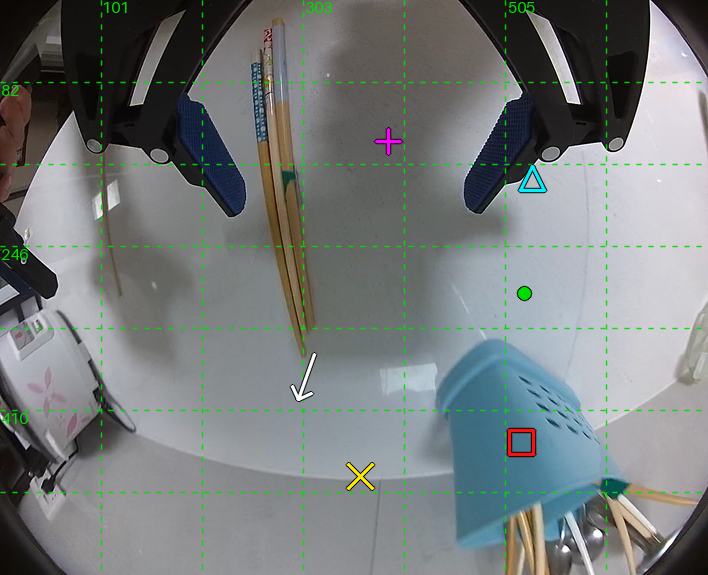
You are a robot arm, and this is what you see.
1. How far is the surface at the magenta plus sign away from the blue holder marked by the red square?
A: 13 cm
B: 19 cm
B: 19 cm
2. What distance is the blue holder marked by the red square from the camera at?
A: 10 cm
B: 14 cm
A: 10 cm
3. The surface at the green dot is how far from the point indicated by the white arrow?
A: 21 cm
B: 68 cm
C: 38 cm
A: 21 cm
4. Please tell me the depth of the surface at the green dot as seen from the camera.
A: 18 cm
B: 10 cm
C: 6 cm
A: 18 cm
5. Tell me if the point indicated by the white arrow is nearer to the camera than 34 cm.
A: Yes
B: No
A: Yes
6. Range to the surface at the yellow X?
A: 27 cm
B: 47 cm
A: 27 cm
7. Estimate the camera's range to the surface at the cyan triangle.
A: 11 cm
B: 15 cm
B: 15 cm
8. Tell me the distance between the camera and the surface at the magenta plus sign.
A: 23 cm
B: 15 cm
B: 15 cm
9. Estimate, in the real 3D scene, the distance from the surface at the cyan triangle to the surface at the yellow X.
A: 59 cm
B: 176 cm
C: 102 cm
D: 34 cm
D: 34 cm
